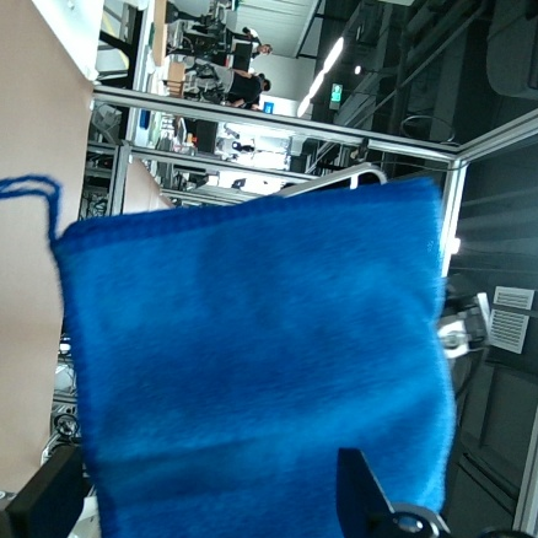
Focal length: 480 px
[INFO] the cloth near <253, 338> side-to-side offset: right by 1.5 centimeters
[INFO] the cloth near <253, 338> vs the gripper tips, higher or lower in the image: higher
